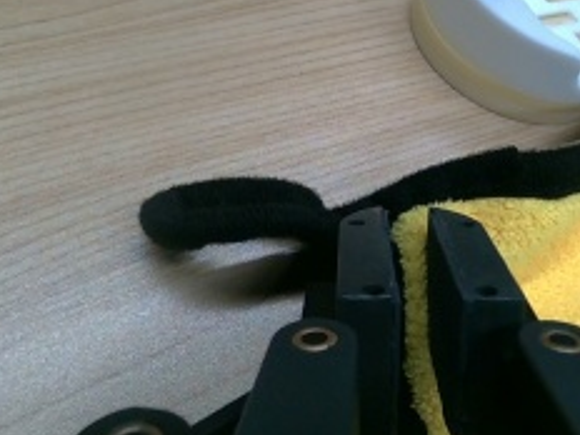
how far apart the black hem at (236, 211) and pixel (143, 343)
Roughly is fine.
3 cm
Distance from pixel (101, 208) to pixel (26, 273)?
a) 2 cm
b) 4 cm
a) 2 cm
What's the range from the camera to pixel (101, 208)?
a) 17 cm
b) 25 cm
c) 11 cm
c) 11 cm
